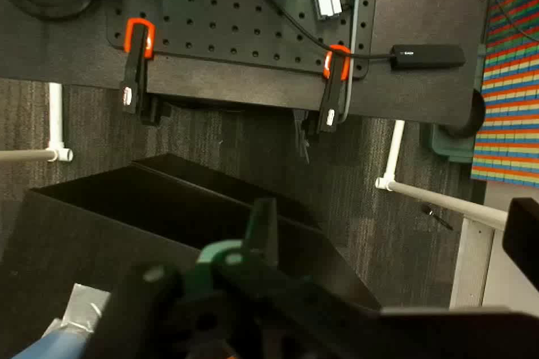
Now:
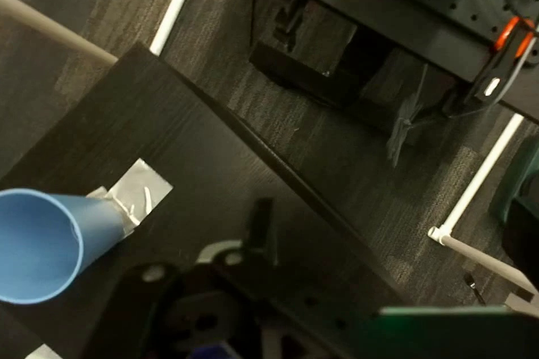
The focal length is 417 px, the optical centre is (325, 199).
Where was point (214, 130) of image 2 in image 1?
[123, 238]
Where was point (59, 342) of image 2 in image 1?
out of view
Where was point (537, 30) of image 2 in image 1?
[352, 52]
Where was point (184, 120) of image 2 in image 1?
[96, 240]
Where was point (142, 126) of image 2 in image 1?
[64, 258]
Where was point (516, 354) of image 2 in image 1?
on the gripper
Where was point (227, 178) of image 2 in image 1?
hidden
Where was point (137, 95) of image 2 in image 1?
[49, 235]
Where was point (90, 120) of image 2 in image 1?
[20, 270]
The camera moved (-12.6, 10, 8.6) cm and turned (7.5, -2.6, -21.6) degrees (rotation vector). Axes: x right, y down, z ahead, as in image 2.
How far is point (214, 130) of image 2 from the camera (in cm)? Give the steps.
In image 1: (123, 238)
Lens distortion: small
Corrected for the turn = (123, 238) rotated by (-7.5, 2.6, 21.6) degrees = (134, 218)
Shift in y = 218 - 130 = 88 px
Pixels from centre = 218 - 199 = 19 px
Depth = (focal length × move down - pixels from centre × move ahead) / shift = (417 × 10 - 19 × 8.6) / 88 = (4170 - 163.4) / 88 = 4006.6 / 88 = 45.5 cm
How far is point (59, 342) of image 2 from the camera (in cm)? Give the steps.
In image 1: out of view, so can't triangulate
Depth ≈ 45.4 cm
